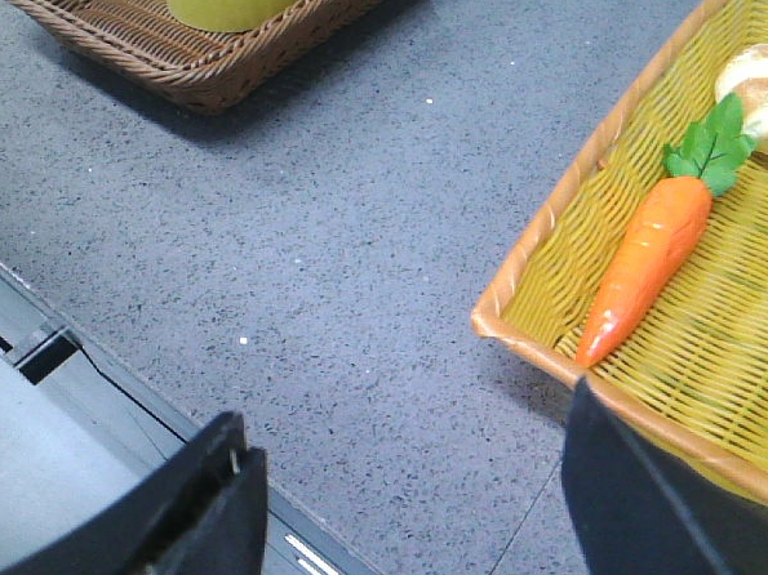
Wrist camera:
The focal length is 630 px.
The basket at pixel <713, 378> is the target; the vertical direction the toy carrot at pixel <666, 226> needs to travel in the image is down.
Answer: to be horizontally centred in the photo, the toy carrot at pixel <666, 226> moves left.
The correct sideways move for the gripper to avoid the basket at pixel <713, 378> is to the left.
